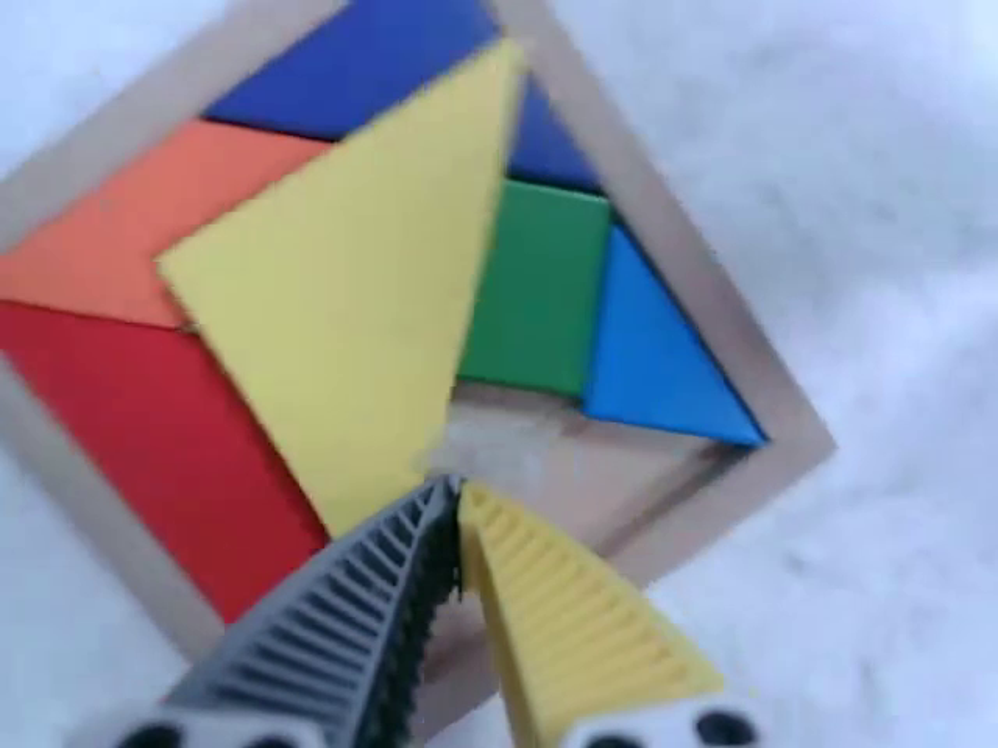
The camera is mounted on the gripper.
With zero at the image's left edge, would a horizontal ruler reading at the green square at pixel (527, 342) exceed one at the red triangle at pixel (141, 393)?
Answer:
yes
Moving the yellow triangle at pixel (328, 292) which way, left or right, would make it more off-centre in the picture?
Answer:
left
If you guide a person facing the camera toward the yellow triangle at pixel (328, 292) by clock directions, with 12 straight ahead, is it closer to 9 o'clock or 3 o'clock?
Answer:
3 o'clock
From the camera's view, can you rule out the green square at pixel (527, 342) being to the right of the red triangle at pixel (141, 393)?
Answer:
no
